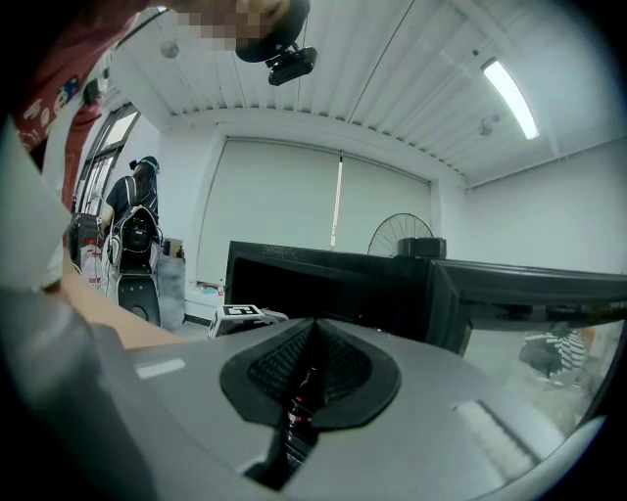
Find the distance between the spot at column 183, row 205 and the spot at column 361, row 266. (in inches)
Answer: 86.6 in.
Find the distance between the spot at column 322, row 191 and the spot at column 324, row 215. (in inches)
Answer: 13.2 in.
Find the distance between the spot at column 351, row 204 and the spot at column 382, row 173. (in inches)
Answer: 30.6 in.
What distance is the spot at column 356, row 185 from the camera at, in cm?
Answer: 193.9 cm.
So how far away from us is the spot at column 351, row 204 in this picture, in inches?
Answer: 75.8 in.
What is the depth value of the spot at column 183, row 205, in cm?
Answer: 144.7 cm.
